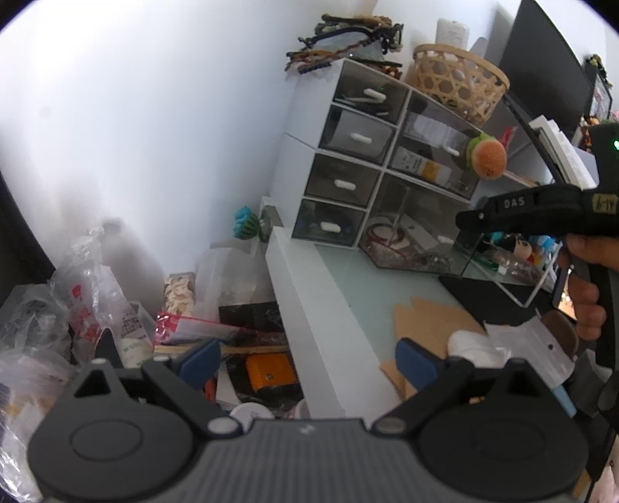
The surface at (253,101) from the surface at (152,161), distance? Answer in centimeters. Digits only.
15.8

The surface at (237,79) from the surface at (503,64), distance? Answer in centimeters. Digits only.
42.1

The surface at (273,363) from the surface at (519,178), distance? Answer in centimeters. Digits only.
43.2

